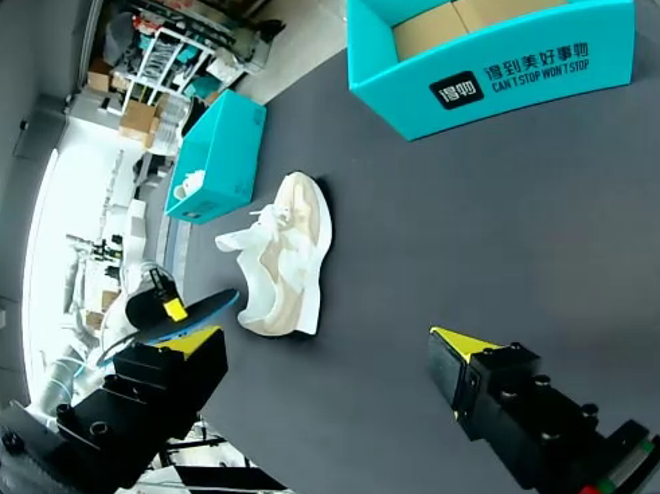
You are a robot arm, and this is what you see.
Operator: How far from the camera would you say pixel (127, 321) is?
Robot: 44 cm
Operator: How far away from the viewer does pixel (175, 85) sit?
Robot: 318 cm
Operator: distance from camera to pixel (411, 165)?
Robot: 38 cm
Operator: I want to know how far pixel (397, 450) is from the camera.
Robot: 31 cm
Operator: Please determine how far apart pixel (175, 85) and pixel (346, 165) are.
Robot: 418 cm
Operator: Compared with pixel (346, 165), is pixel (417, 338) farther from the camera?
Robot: no
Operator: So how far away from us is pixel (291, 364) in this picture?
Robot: 49 cm
